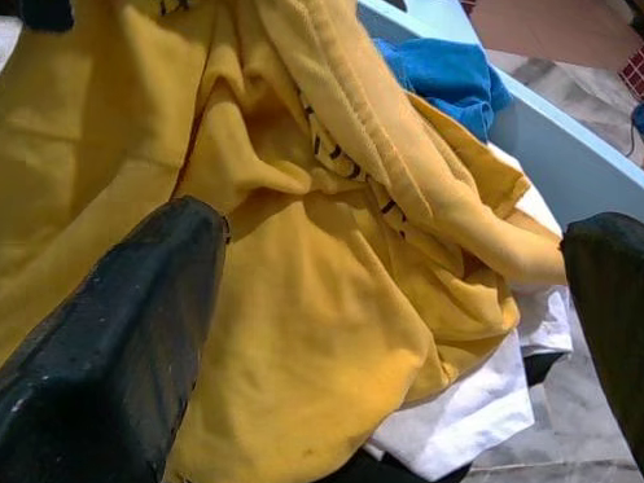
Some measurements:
distance from camera to the yellow cloth at (267,301)? Give it in inches. Answer: 8.7 inches
how much behind the spot at pixel (311,332) is the spot at pixel (490,96)
Give it in inches. Answer: 6.5 inches
How far into the scene is the spot at pixel (319,117), counting from the camera? Give it in inches. Answer: 8.5 inches
Based on this photo, what's the distance between the yellow cloth at (267,301) and the spot at pixel (244,153)? Give it in inches. Answer: 2.4 inches
Find the distance between the spot at pixel (415,205) and the camera. Give it in inches. Answer: 9.1 inches
Could you figure out which of the spot at pixel (42,285) and the spot at pixel (490,266) is farther away? Answer: the spot at pixel (490,266)
